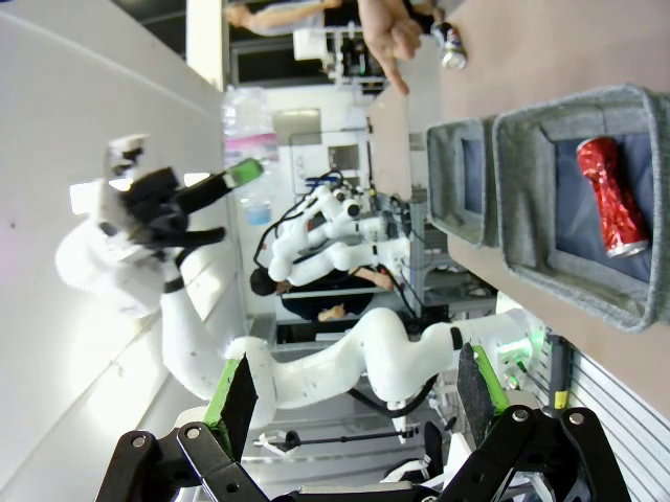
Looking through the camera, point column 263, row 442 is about 1.91 m away.
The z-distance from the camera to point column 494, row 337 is 0.81 m.
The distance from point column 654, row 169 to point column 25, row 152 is 2.33 m.
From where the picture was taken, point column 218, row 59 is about 5.54 m away.
